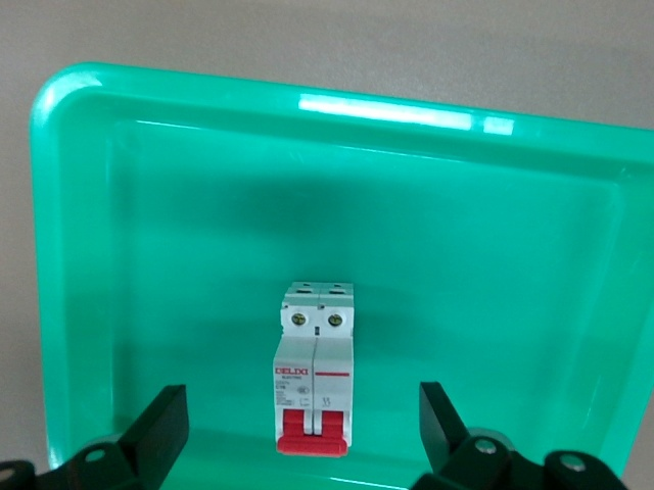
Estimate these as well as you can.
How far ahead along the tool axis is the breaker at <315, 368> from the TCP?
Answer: 0.4in
